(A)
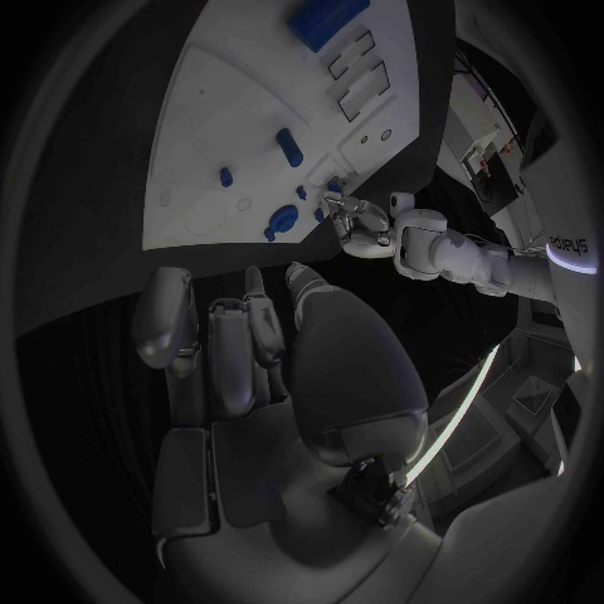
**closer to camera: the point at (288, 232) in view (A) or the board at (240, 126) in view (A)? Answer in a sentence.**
Between the point at (288, 232) in view (A) and the board at (240, 126) in view (A), the one that comes first in depth is the board at (240, 126) in view (A).

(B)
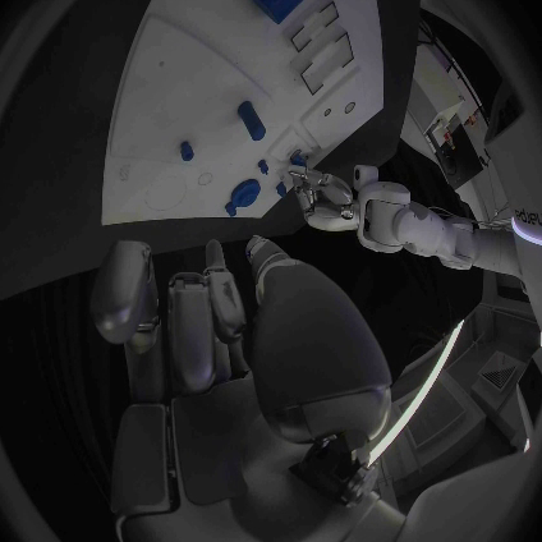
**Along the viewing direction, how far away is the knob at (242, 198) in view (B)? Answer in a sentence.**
The knob at (242, 198) in view (B) sits 31.6 cm from the camera.

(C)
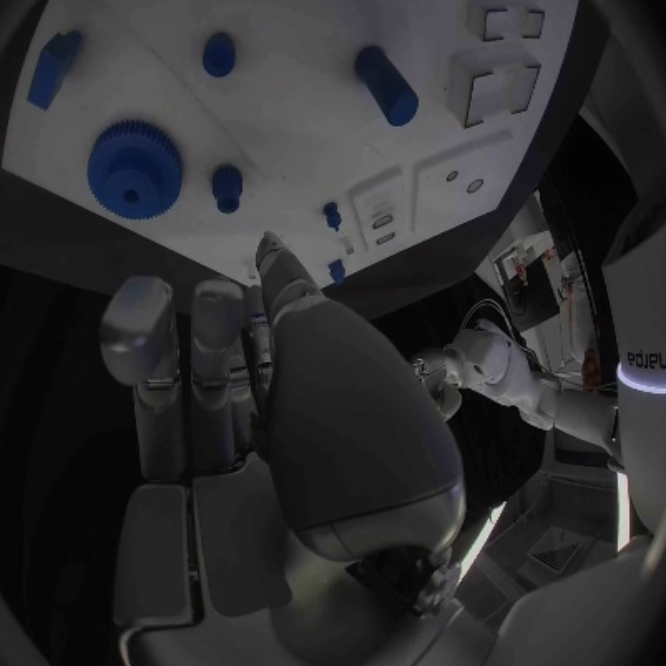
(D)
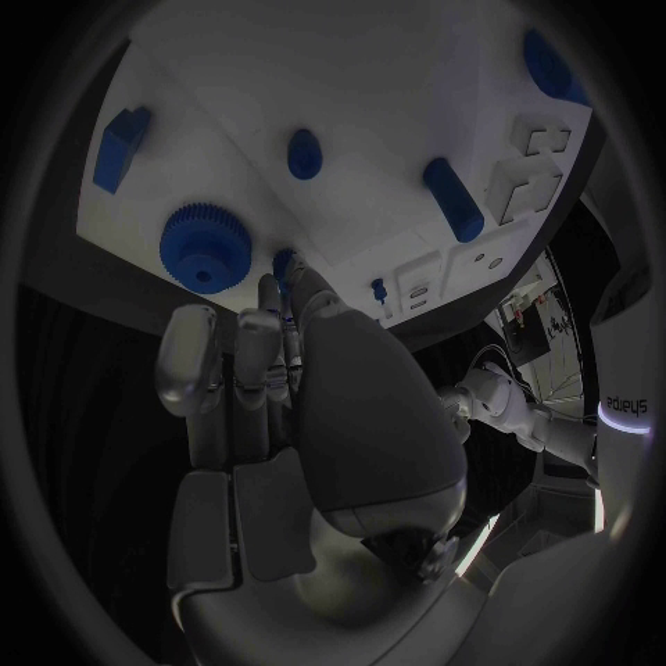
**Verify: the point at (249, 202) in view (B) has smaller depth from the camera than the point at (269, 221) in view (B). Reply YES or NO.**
YES.

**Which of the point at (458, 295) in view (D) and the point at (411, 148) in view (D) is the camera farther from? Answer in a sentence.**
Between the point at (458, 295) in view (D) and the point at (411, 148) in view (D), the object deeper in the scene is the point at (458, 295) in view (D).

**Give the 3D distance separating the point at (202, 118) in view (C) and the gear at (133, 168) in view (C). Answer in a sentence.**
The distance of the point at (202, 118) in view (C) from the gear at (133, 168) in view (C) is about 4.5 cm.

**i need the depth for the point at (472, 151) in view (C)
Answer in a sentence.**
The camera is separated from the point at (472, 151) in view (C) by 16.2 cm.

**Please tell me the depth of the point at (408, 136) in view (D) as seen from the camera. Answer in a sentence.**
The range from the camera to the point at (408, 136) in view (D) is 6.3 cm.

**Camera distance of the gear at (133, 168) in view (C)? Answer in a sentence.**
Relative to the camera, the gear at (133, 168) in view (C) sits at a depth of 7.5 cm.

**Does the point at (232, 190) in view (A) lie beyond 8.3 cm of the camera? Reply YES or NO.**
YES.

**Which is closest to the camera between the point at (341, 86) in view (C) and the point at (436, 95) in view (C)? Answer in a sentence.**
Measured from the camera, the closer of the point at (341, 86) in view (C) and the point at (436, 95) in view (C) is the point at (341, 86) in view (C).

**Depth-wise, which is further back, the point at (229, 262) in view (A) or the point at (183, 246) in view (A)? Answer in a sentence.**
Of the two, the point at (229, 262) in view (A) and the point at (183, 246) in view (A), the farther is the point at (229, 262) in view (A).

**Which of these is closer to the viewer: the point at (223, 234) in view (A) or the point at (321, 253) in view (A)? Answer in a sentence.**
Between the point at (223, 234) in view (A) and the point at (321, 253) in view (A), the one that comes first in depth is the point at (223, 234) in view (A).

